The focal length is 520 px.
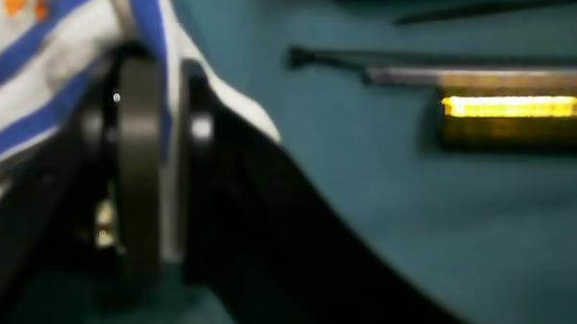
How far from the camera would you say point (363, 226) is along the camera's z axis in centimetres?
17.0

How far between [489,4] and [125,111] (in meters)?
0.114

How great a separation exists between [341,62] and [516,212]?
64 millimetres

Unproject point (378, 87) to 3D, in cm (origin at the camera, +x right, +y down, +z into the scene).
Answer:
(2.5, -2.2, 16.5)

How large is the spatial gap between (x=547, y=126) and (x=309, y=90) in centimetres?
6.2

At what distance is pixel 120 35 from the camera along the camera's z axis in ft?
0.374

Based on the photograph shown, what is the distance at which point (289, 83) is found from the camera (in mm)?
165

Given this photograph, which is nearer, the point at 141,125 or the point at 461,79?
the point at 141,125

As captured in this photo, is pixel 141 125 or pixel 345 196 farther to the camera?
pixel 345 196

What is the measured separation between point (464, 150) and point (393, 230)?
31 millimetres

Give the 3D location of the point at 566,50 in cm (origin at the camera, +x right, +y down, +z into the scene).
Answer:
(7.3, -3.1, 16.1)

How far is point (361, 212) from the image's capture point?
170 millimetres

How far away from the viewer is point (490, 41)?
0.162 metres

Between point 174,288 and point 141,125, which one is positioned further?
point 174,288

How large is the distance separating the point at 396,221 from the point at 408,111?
1.29 inches

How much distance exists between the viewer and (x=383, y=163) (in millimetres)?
168

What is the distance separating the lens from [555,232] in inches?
6.62

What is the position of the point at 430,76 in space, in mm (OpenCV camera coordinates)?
(39, -25, 162)

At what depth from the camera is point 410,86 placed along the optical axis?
0.165 metres

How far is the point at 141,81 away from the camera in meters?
0.095
